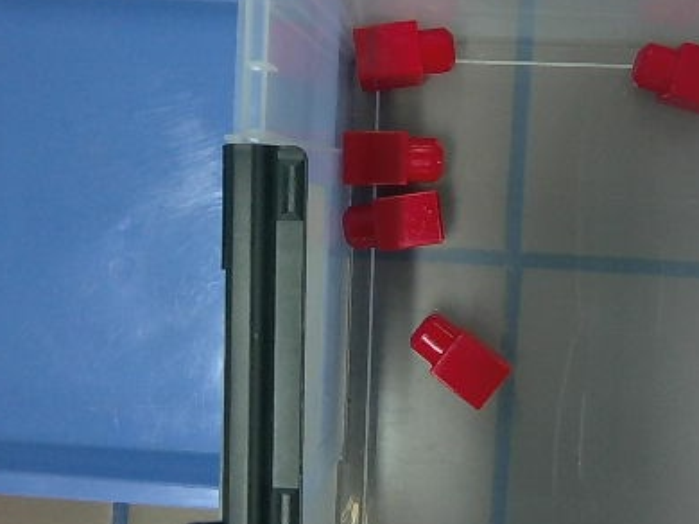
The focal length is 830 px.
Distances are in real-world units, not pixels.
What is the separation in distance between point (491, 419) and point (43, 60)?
0.360 meters

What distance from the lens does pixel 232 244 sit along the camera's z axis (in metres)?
0.354

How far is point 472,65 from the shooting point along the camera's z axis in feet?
1.643

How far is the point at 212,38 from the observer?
0.520 metres

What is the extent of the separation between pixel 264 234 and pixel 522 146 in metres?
0.214

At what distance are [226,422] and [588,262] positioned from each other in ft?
0.832

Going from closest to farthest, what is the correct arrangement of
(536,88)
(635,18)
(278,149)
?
(278,149) → (635,18) → (536,88)

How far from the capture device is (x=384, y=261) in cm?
51.6

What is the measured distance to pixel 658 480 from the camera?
507 millimetres

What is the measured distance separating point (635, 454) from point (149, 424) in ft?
1.005

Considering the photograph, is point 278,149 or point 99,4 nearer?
point 278,149

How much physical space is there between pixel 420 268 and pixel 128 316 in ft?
0.615

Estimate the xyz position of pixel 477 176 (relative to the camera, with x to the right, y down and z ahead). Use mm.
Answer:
(79, -53, 506)

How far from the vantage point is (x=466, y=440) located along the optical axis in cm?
51.9

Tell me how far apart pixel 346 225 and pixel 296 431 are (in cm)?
15.9

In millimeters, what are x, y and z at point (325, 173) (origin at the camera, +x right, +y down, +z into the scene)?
(-13, -48, 450)

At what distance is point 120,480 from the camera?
0.521 m

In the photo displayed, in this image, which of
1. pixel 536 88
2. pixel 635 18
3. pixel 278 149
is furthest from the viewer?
pixel 536 88

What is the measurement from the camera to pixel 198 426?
539mm

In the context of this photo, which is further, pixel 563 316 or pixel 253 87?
pixel 563 316

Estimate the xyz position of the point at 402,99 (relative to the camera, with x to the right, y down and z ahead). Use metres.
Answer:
(0.033, -0.100, 0.507)

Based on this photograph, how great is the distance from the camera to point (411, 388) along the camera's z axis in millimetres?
521

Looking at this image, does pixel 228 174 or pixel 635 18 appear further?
pixel 635 18
